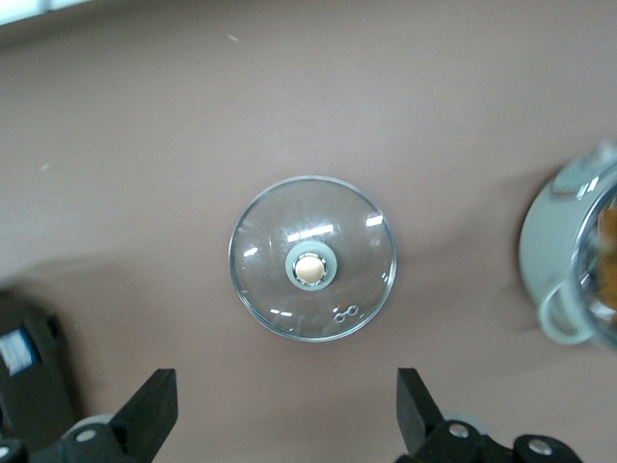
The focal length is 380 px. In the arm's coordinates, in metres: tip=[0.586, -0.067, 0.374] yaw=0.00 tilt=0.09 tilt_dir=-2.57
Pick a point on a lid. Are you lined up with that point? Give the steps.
Lid: at (313, 248)
Spot straight below the gripper: (322, 246)
Offset right in the image ≈ -0.012 m
Offset up in the image ≈ -0.002 m
Image right, in the arm's axes = (cos(yaw), sin(yaw)) = (cos(0.00), sin(0.00)) = (1.000, 0.000)
Image up, in the arm's axes = (-sin(yaw), cos(yaw)) = (0.000, 1.000)
Move = offset right · image right + offset up · image up = -0.012 · (1.000, 0.000) + (-0.002) · (0.000, 1.000) = (-0.012, -0.002) m
New position = tip + move = (0.586, -0.067) + (-0.012, -0.002) = (0.574, -0.069) m
Length of the move = √((-0.012)² + (-0.002)²) = 0.012 m
Lined up (within 0.02 m)? 0.012 < 0.02, so yes
